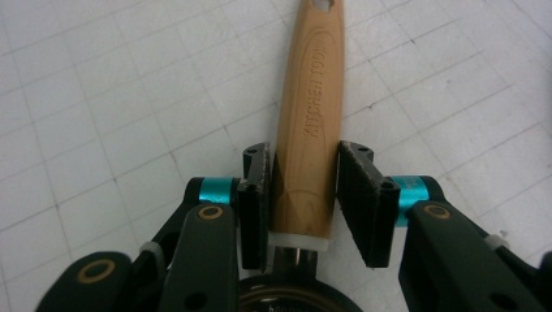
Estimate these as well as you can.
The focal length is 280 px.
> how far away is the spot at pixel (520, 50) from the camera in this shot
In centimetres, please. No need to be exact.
The estimated depth of the spot at pixel (520, 50) from the camera is 13 cm.
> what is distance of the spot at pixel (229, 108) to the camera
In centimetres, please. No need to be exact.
Looking through the camera, the spot at pixel (229, 108) is about 12 cm away.
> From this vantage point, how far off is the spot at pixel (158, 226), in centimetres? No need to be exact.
The spot at pixel (158, 226) appears at a camera distance of 11 cm.
